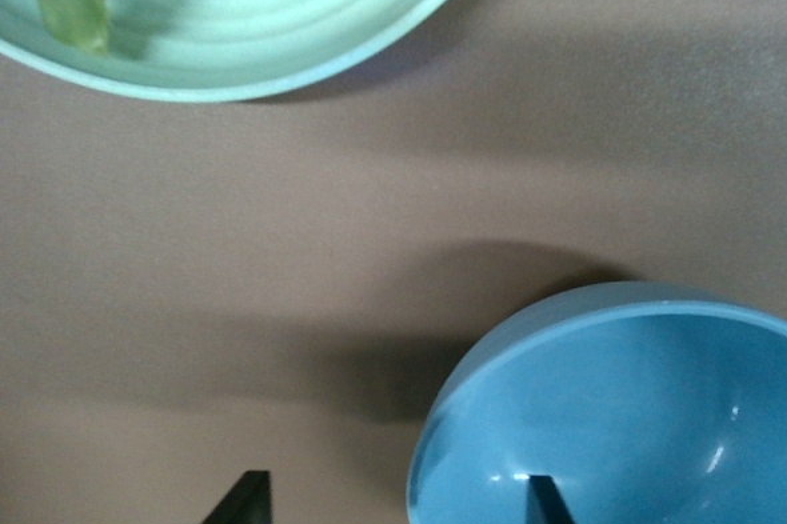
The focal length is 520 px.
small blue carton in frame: no
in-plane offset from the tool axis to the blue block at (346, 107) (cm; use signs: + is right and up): no blue block in view
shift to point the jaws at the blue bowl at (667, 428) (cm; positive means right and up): [+10.1, +1.5]
